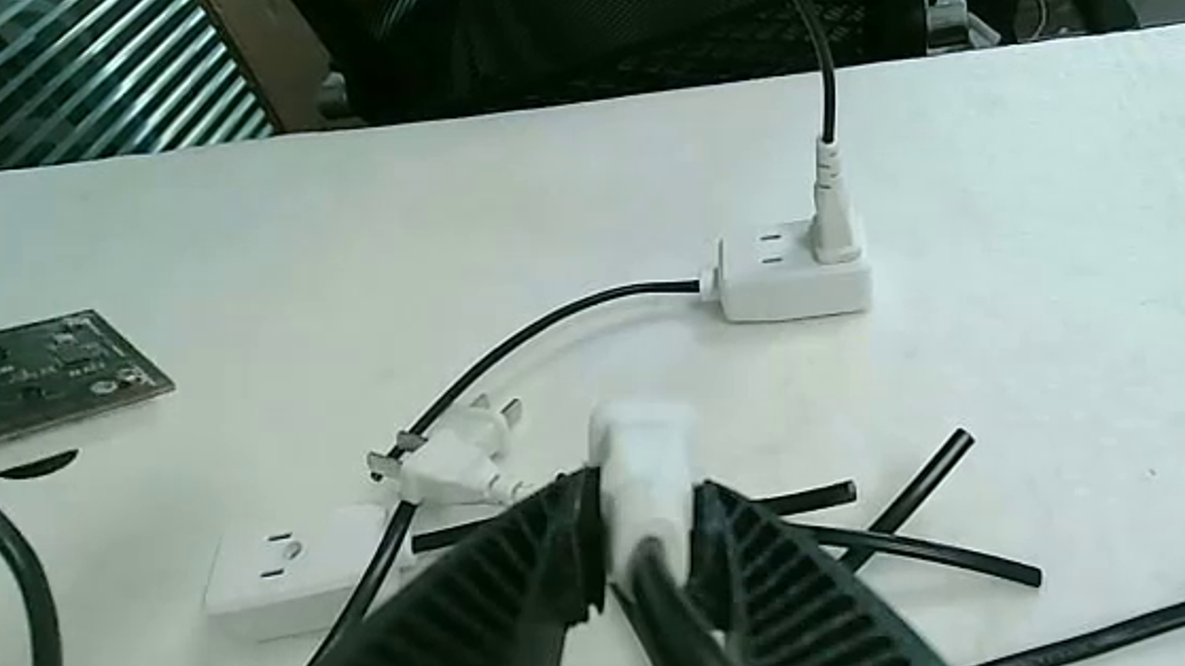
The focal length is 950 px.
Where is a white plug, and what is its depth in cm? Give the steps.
Location: (280, 582)
Opposite edges: (205, 598), (370, 559)
Apparent span = √((370 − 205)² + (598 − 559)²) = 170 px
Real span ≈ 4.5 cm
Depth = focal length × real span / apparent span = 950 × 4.5 / 170 = 25.1 cm
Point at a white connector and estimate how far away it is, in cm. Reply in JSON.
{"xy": [804, 268], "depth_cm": 29.3}
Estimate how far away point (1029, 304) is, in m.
0.296
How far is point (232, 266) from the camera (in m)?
0.391
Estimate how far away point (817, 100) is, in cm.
39.6
